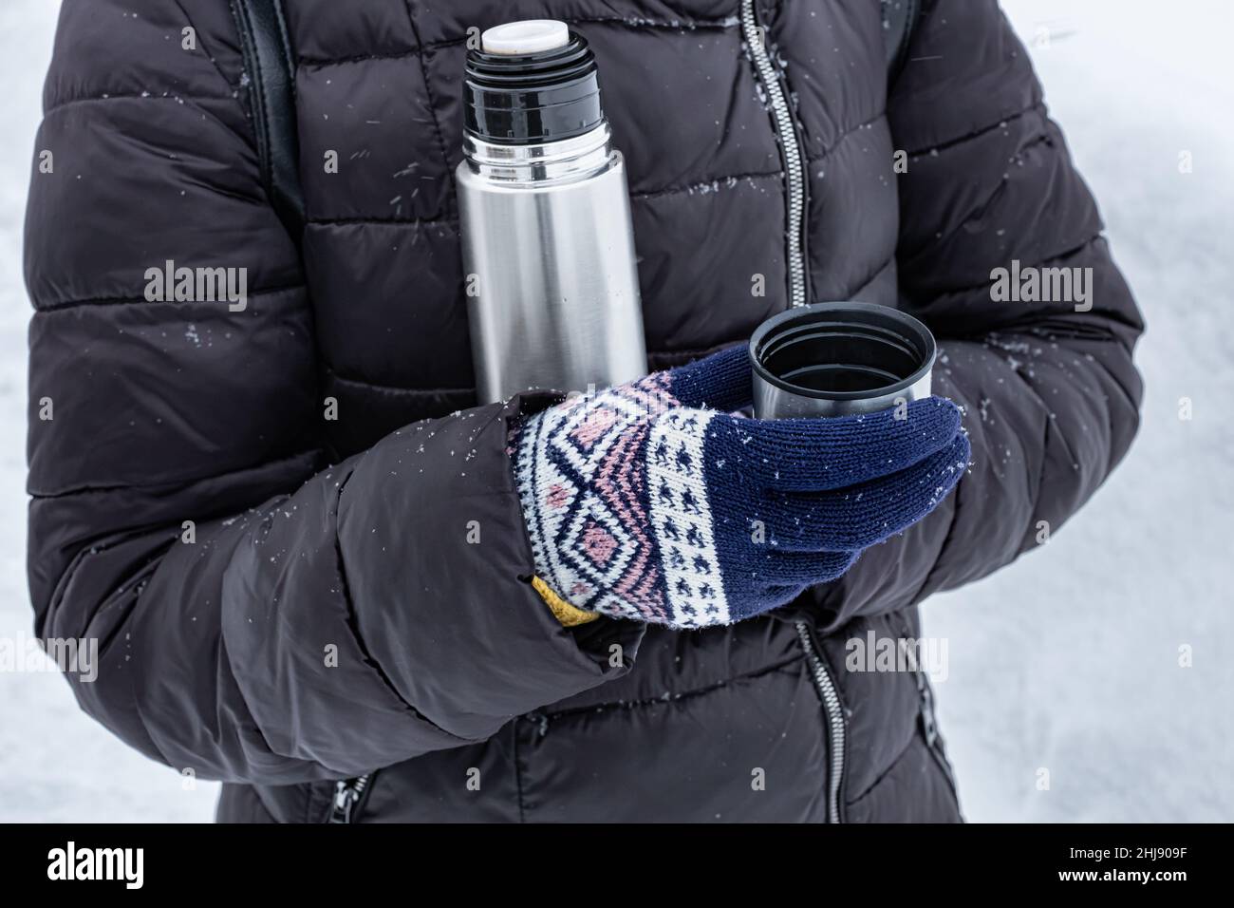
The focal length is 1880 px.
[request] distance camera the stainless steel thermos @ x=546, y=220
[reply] 30.4 inches
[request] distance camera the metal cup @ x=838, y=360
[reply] 29.6 inches
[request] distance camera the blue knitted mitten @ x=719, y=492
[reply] 29.2 inches
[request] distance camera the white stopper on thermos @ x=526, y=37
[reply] 29.1 inches
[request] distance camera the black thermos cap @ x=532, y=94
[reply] 28.9 inches
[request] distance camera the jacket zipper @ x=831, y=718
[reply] 37.1 inches
